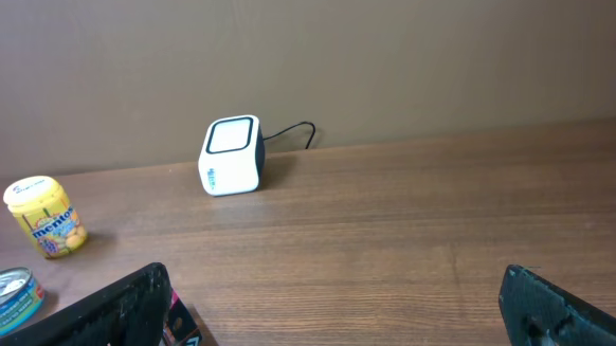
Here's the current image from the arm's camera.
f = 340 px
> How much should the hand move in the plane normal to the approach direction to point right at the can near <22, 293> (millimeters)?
326 left, 207 down
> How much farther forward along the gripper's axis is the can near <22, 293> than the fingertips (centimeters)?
18.8
